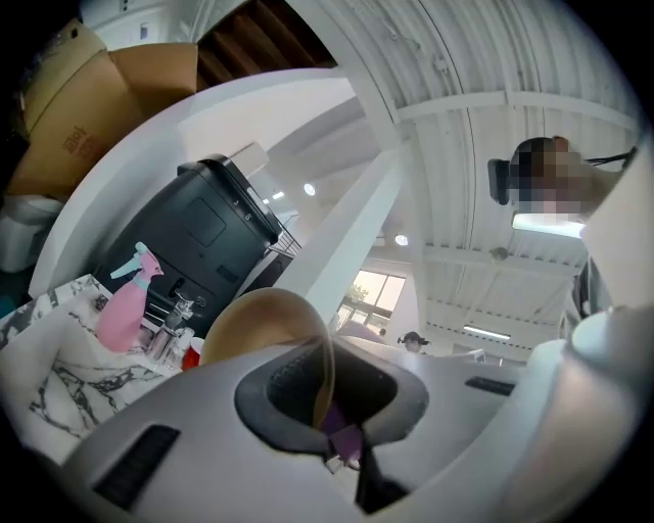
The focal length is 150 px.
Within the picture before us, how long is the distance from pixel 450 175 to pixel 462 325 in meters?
3.941

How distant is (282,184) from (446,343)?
7.140m

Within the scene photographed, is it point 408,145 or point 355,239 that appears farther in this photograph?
point 408,145

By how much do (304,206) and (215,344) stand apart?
5.907m

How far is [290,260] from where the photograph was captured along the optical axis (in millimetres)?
964

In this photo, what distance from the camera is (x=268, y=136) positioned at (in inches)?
58.62

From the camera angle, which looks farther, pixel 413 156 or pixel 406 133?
pixel 413 156

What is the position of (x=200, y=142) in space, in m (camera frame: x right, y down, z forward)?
(-0.629, -0.606, 0.538)

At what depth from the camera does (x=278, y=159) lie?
443.0 cm

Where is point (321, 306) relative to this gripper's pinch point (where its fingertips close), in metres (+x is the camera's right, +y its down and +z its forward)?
(-0.023, 0.127, 0.491)

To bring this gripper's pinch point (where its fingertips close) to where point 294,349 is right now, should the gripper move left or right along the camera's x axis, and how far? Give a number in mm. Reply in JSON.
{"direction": "left", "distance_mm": 26}

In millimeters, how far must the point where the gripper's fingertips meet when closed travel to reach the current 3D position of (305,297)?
437

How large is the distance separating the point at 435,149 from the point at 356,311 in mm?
5386

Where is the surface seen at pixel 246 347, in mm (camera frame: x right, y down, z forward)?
(-72, 79, 123)

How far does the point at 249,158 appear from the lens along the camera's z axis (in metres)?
1.338

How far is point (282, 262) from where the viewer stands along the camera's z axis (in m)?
0.975

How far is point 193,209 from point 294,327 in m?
0.585

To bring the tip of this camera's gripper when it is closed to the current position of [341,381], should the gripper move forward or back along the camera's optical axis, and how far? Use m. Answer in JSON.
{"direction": "back", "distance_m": 0.023}

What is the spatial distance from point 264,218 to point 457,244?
243.8 centimetres

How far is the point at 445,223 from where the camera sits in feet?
5.574

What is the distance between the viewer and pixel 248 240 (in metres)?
0.636

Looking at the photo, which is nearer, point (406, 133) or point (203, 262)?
point (203, 262)

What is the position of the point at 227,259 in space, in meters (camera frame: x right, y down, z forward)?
(-0.402, -0.007, 0.576)

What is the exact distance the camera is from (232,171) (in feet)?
1.525

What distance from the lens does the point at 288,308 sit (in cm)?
12.3

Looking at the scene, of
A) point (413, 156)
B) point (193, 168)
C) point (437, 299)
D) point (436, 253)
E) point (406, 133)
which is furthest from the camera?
point (437, 299)

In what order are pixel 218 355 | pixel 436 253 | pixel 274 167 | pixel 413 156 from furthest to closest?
pixel 274 167 → pixel 436 253 → pixel 413 156 → pixel 218 355
